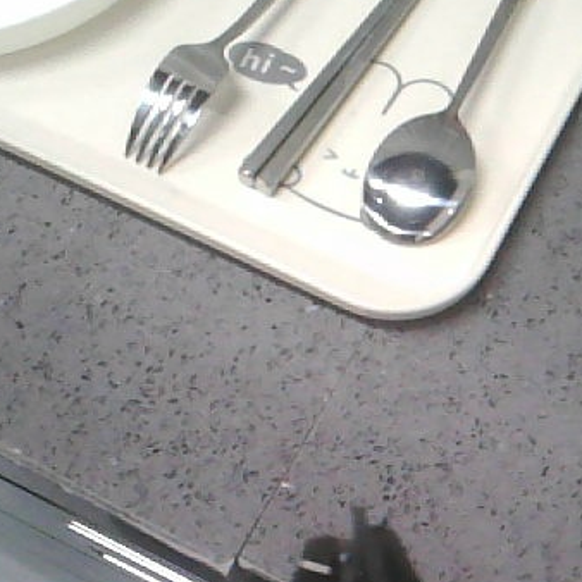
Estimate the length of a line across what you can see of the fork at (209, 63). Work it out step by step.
Actual span: about 1.9 cm
Edges: (183, 45), (226, 75)
Span in the image = sqrt((226 - 183)^2 + (75 - 45)^2) = 52 px
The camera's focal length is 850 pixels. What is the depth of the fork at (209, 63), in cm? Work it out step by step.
Distance from the camera = focal length * actual span / span in the image = 850 * 1.9 / 52 = 31.1 cm
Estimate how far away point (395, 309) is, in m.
0.272
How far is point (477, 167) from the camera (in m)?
0.304
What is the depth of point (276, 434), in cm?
26.2
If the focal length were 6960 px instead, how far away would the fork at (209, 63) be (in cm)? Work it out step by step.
Distance from the camera = focal length * actual span / span in the image = 6960 * 1.9 / 52 = 254.3 cm
